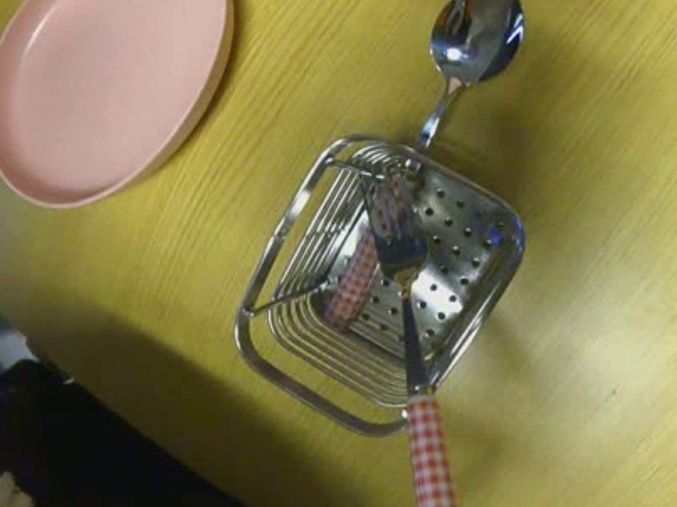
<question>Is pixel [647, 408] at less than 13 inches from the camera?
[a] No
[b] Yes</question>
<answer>b</answer>
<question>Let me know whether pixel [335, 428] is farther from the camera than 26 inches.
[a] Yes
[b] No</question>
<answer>b</answer>
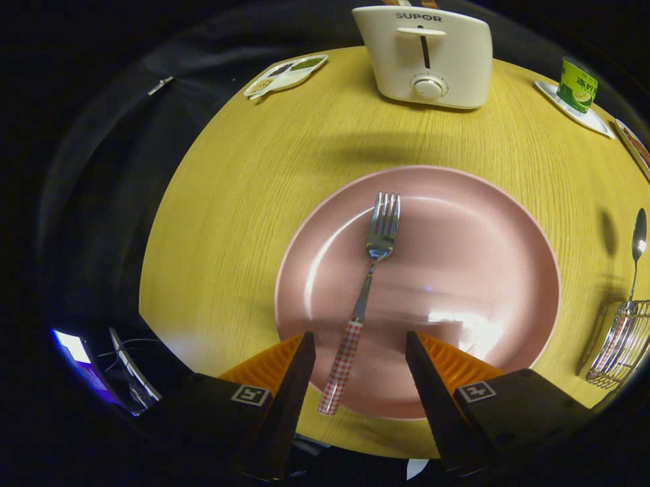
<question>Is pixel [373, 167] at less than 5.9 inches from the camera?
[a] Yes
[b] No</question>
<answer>b</answer>
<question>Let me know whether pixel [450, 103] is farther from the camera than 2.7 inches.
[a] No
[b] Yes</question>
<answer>b</answer>
